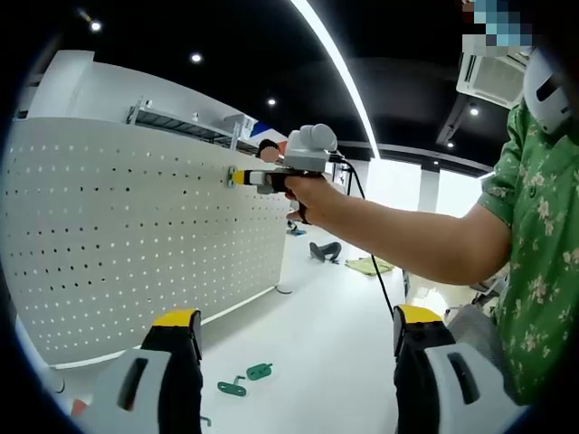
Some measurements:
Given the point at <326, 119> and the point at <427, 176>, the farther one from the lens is the point at <427, 176>.
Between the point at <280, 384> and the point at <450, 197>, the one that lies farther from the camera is the point at <450, 197>.
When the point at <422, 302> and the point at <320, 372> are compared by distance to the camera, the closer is the point at <320, 372>.
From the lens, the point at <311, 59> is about 1.90 m away.
